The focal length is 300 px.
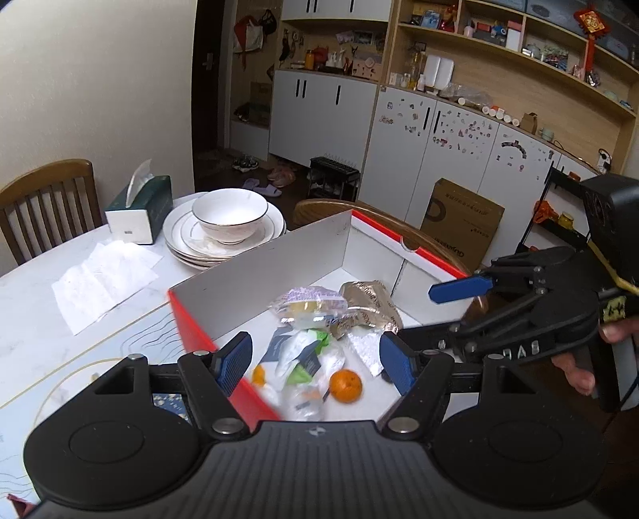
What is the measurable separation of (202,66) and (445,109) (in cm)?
229.0

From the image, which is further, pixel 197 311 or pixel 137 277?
pixel 137 277

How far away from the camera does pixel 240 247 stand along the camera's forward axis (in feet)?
1.488

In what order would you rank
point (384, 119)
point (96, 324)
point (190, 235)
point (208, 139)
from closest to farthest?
point (96, 324) → point (190, 235) → point (384, 119) → point (208, 139)

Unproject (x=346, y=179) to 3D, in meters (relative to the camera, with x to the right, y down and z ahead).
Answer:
(0.207, -0.613, 2.052)

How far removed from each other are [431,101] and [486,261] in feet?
3.461

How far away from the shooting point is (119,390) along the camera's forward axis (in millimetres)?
74

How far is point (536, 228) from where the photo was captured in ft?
4.603

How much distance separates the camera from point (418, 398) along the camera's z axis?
7.1 centimetres

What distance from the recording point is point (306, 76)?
1.976 meters

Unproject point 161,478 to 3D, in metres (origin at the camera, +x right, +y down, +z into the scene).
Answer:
(-0.028, 0.039, 0.039)

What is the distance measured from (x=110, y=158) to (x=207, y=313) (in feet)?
3.440

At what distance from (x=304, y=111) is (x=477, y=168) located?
1376 mm

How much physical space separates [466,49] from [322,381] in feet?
7.046

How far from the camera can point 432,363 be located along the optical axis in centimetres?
9.2

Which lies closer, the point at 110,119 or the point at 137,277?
the point at 137,277

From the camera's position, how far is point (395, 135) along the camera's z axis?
177.2 cm

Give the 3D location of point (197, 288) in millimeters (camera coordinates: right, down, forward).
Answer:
(-120, 22, 284)

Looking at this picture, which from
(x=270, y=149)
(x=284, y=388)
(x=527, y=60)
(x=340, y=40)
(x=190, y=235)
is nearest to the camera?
(x=284, y=388)

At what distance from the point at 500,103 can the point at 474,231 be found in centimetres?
89.0

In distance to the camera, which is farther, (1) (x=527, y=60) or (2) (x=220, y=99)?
(2) (x=220, y=99)

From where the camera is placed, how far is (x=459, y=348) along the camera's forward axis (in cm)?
15.4

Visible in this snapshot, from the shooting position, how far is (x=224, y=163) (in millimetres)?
2685
